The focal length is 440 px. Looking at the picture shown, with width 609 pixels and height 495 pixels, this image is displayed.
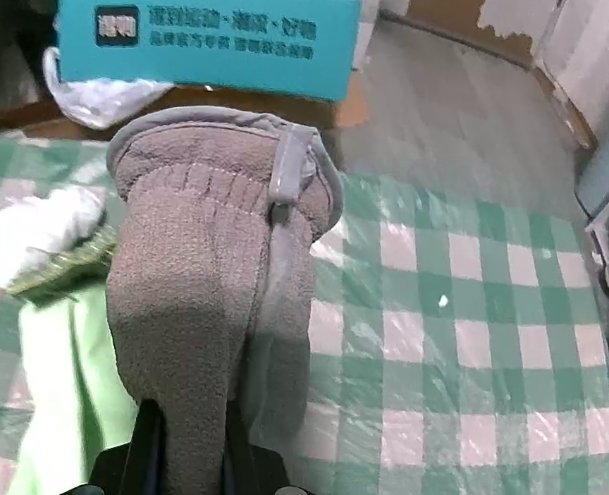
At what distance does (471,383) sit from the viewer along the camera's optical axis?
289 millimetres

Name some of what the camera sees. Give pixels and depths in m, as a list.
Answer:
- checked tablecloth (454, 358): 0.298 m

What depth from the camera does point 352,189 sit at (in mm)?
338

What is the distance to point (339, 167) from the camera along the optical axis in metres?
0.916

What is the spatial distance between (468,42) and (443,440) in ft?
5.476

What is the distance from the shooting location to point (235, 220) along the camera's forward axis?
140mm

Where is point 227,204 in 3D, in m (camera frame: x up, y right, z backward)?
(0.014, -0.025, -0.142)

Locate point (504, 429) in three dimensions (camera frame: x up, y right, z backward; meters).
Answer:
(-0.121, 0.153, -0.274)

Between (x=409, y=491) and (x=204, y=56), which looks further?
(x=204, y=56)

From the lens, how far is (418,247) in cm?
33.5

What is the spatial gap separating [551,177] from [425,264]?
3.457ft

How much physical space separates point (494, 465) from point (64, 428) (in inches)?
11.00

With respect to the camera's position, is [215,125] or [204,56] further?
[204,56]

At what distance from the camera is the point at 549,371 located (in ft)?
0.987

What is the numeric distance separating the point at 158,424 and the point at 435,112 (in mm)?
1203

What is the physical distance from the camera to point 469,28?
1.475 m

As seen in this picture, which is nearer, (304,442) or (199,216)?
(199,216)

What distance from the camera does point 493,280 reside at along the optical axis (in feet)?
1.101
